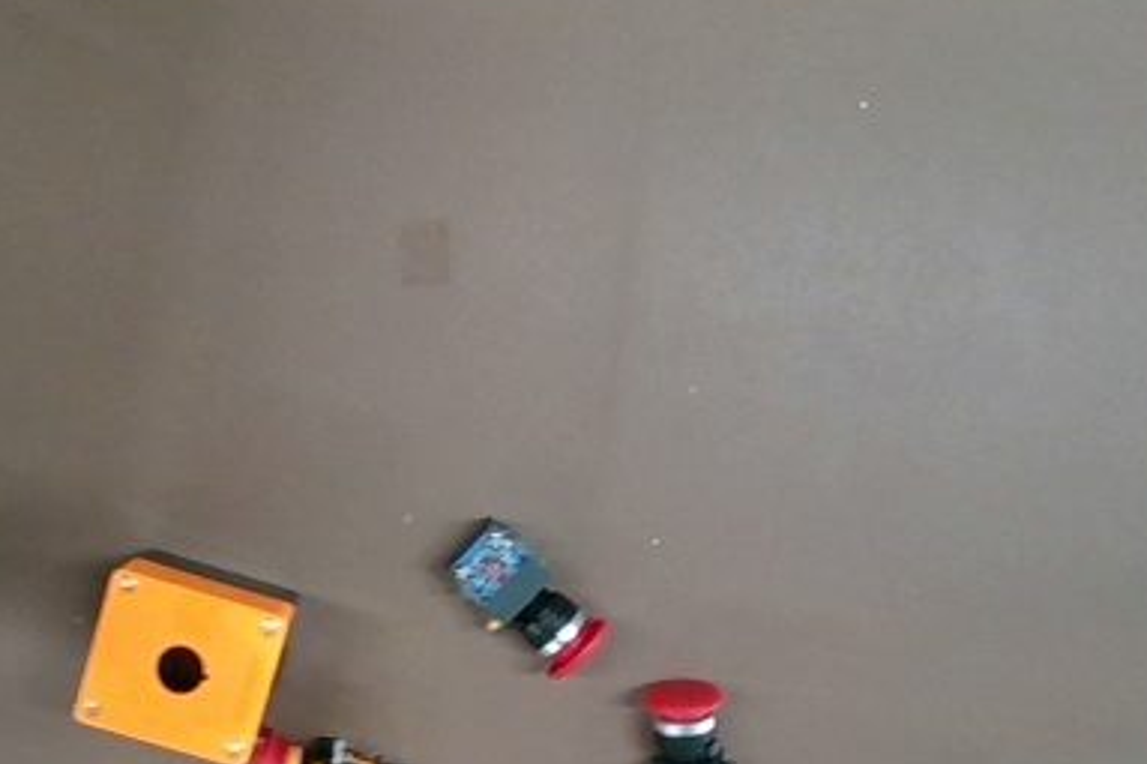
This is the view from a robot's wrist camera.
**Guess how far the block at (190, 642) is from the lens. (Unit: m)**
It's about 0.501m away.

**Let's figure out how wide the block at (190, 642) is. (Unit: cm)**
About 8.0cm across.

